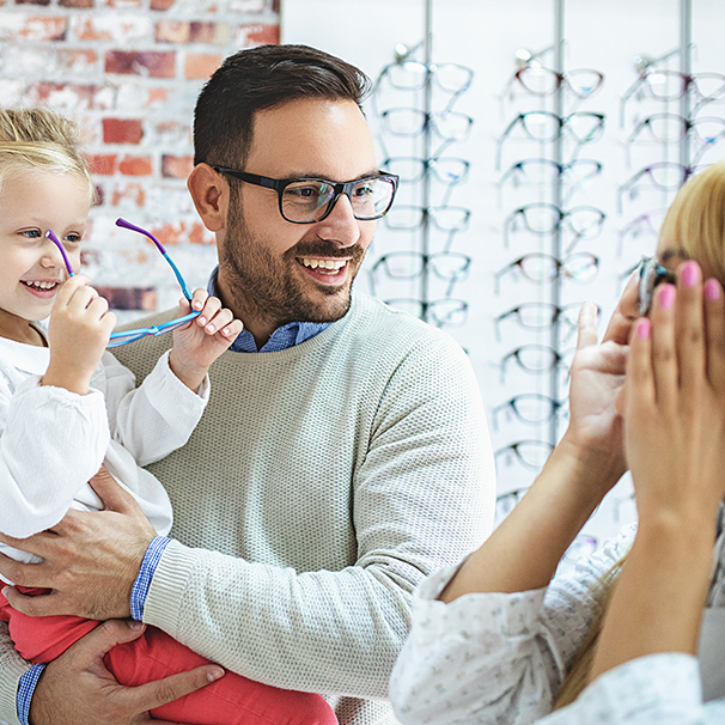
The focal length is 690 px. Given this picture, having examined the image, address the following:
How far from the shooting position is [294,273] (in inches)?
58.1

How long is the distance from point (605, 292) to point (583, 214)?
334 millimetres

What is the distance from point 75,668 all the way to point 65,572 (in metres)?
0.16

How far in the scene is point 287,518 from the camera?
1.31 meters

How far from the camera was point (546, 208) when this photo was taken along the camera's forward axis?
2797mm

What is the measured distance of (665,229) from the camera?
84 centimetres

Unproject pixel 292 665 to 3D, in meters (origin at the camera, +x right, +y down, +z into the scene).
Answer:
(-0.11, 0.48, 1.08)

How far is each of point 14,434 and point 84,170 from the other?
576mm

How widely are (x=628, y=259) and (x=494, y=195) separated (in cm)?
62

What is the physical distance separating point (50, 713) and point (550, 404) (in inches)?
84.1

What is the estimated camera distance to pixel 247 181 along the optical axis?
1.49 meters

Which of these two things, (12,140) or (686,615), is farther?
(12,140)

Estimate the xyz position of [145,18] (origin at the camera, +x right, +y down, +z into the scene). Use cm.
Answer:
(-79, -125, 252)

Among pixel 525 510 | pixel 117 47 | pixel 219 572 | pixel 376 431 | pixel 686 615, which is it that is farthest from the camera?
pixel 117 47

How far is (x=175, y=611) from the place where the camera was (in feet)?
3.61

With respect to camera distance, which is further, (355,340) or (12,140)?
(355,340)

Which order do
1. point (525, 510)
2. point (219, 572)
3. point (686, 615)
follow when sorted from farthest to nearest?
point (219, 572)
point (525, 510)
point (686, 615)

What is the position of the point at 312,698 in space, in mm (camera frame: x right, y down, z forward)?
(-83, 559, 1150)

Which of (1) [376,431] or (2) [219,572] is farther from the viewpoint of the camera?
(1) [376,431]

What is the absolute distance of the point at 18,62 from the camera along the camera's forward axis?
2.49 m

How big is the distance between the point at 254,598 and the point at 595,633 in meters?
0.52

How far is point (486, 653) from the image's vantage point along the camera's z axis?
2.79 ft

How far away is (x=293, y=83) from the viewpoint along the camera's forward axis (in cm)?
145
